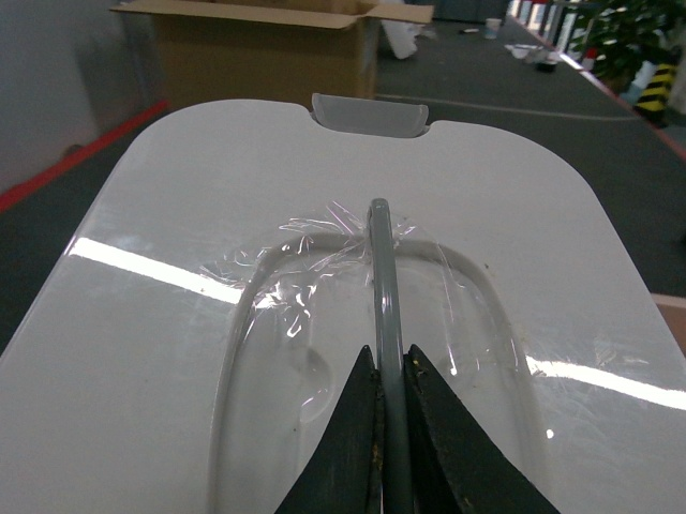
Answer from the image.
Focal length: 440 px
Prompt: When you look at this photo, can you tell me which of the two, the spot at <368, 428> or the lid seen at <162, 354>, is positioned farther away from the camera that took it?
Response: The lid seen at <162, 354> is the more distant one.

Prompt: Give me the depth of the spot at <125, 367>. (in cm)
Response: Close to 12.6 cm.

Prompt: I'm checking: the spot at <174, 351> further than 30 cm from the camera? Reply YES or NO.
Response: NO

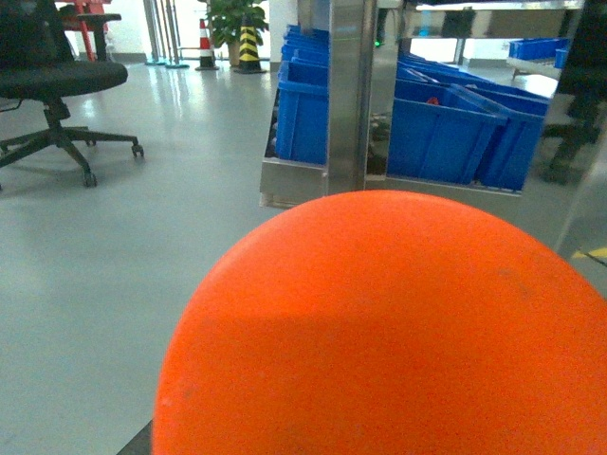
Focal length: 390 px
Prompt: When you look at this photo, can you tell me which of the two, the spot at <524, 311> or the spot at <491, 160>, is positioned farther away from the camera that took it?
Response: The spot at <491, 160> is the more distant one.

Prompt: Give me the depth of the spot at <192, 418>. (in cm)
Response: Close to 6.3 cm.

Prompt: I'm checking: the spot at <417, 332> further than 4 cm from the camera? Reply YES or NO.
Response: YES

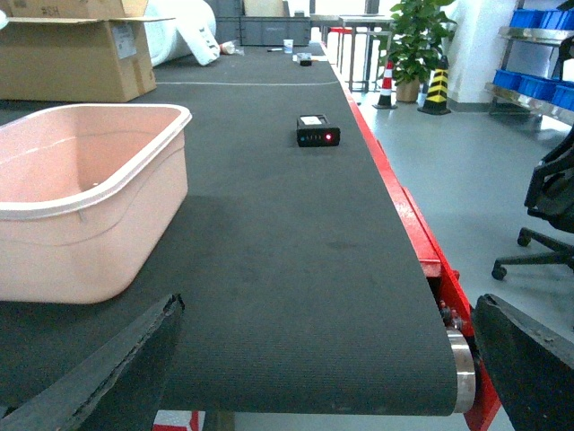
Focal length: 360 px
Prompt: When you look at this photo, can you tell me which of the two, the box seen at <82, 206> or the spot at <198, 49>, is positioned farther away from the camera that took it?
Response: The spot at <198, 49> is the more distant one.

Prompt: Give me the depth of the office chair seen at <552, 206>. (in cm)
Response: Close to 142.0 cm.

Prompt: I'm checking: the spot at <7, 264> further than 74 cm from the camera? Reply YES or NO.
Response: NO

